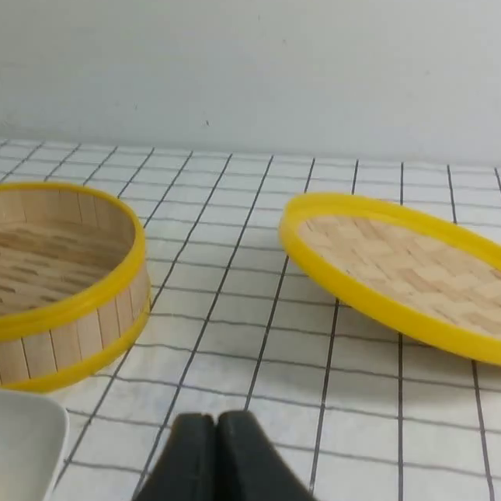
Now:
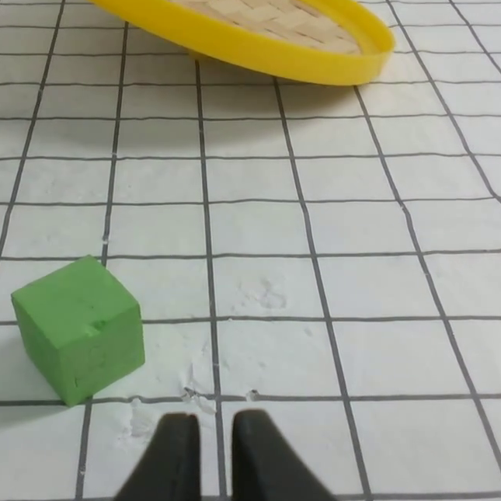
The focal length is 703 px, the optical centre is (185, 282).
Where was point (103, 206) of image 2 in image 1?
[311, 452]
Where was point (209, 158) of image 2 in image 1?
[406, 419]
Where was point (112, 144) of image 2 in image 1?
[322, 392]
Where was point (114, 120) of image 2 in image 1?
[325, 369]
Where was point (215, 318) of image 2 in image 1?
out of view
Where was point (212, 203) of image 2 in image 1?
[406, 465]
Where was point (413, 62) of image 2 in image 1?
out of view
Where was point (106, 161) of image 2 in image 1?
[316, 408]
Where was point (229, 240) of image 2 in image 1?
out of view
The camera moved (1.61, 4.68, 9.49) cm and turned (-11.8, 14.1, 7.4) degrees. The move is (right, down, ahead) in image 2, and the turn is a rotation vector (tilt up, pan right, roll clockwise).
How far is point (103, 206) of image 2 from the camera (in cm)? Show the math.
Same point in image 1: (311, 452)
Lens distortion: small
Corrected for the turn = (311, 452) rotated by (11.8, -14.1, -7.4) degrees = (146, 296)
Disparity in y = 296 − 206 = 90 px
Pixels from centre = 296 − 282 = 14 px
Depth = (focal length × move down − pixels from centre × move ahead) / disparity = (703 × 4.68 − 14 × 9.49) / 90 = (3290.04 − 132.86) / 90 = 3157.18 / 90 = 35.1 cm
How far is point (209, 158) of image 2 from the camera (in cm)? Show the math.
Same point in image 1: (406, 419)
Lens distortion: small
Corrected for the turn = (406, 419) rotated by (11.8, -14.1, -7.4) degrees = (230, 252)
Disparity in y = 252 − 158 = 94 px
Pixels from centre = 252 − 282 = -30 px
Depth = (focal length × move down − pixels from centre × move ahead) / disparity = (703 × 4.68 − (-30) × 9.49) / 94 = (3290.04 − (-284.7)) / 94 = 3574.74 / 94 = 38.0 cm
